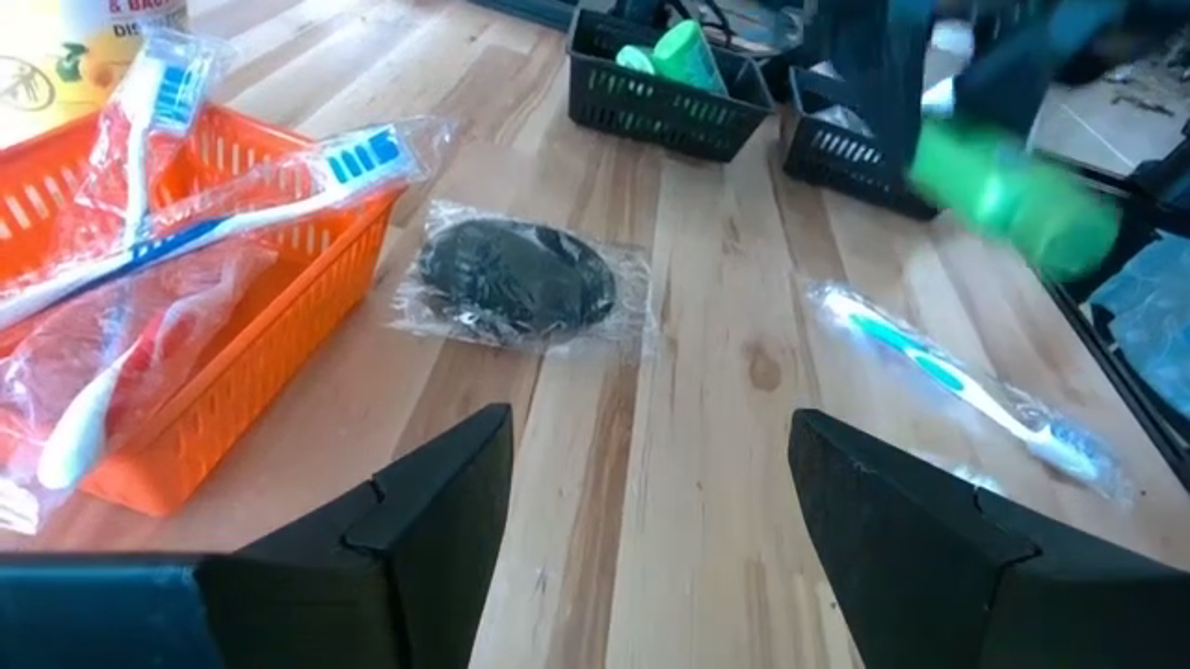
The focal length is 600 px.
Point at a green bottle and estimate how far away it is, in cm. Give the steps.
Location: (1023, 203)
Edges: (921, 137), (1104, 255)
Apparent size = sqrt((1104 - 921)^2 + (255 - 137)^2) = 218 px
True size: about 7.0 cm
Distance = focal length * true size / apparent size = 600 * 7.0 / 218 = 19.3 cm
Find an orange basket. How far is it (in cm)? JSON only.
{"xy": [300, 298], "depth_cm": 19.8}
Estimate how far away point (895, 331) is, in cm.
34.7
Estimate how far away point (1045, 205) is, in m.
0.180
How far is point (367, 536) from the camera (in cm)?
6.2
